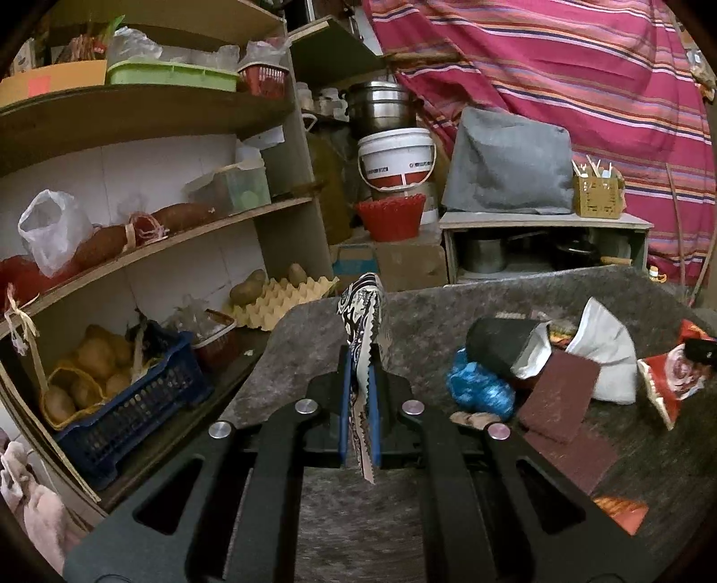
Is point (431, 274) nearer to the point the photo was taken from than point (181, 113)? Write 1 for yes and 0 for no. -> 0
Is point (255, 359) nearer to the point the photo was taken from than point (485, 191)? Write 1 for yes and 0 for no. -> 1
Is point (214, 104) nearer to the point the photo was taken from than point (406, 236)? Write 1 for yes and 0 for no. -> 1
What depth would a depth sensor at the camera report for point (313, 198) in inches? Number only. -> 30.1
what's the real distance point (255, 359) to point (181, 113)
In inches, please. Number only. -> 23.1
